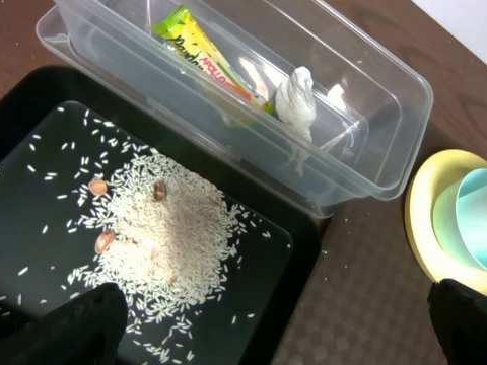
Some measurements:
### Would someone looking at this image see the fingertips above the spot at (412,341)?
Yes.

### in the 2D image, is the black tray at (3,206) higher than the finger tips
Yes.

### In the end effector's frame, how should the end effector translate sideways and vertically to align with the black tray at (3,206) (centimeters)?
Go 20.8 cm left and 5.4 cm down.

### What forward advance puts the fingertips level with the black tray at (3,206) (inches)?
Something like 5.7 in.

